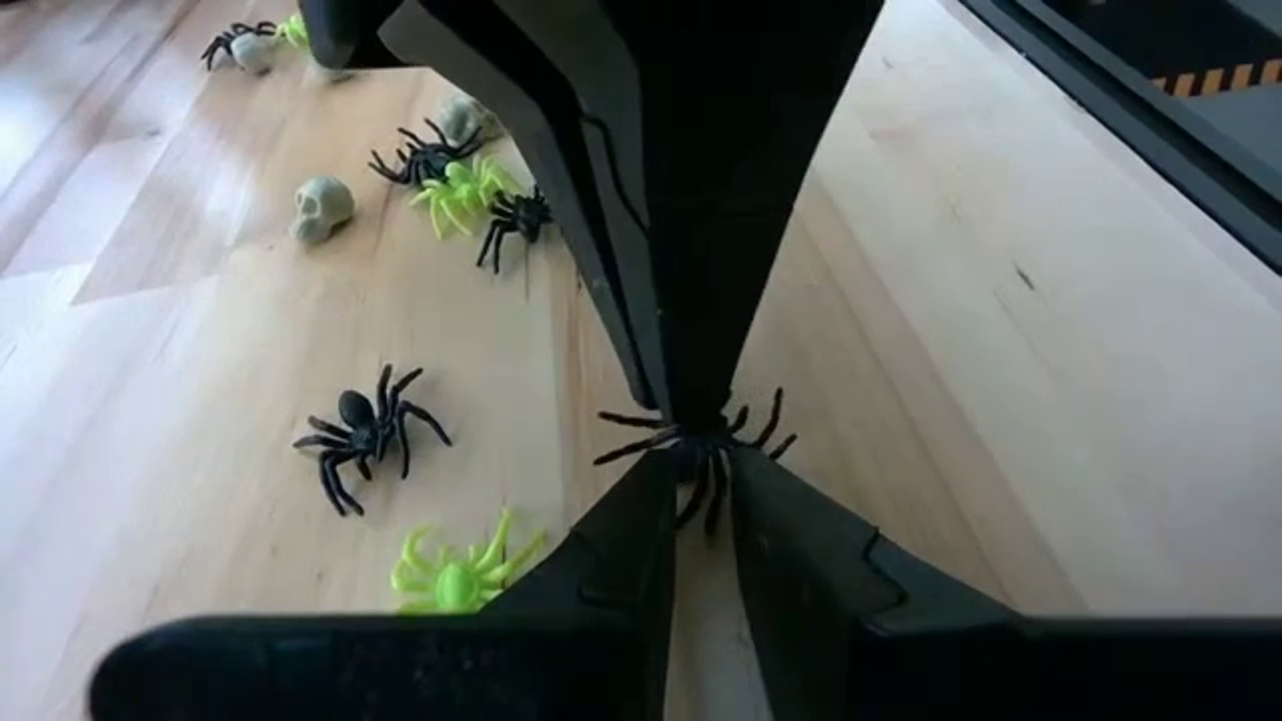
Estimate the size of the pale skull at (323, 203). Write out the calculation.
Actual span: about 1.7 cm
Opposite edges: (323, 177), (323, 241)
Span in pixels = 241 - 177 = 64 px
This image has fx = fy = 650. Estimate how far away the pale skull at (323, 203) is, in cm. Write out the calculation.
Distance = focal length * actual span / span in pixels = 650 * 1.7 / 64 = 17.3 cm
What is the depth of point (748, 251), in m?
0.099
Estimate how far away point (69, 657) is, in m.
0.110
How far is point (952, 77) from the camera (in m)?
0.180
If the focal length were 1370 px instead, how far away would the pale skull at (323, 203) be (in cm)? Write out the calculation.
Distance = focal length * actual span / span in pixels = 1370 * 1.7 / 64 = 36.4 cm
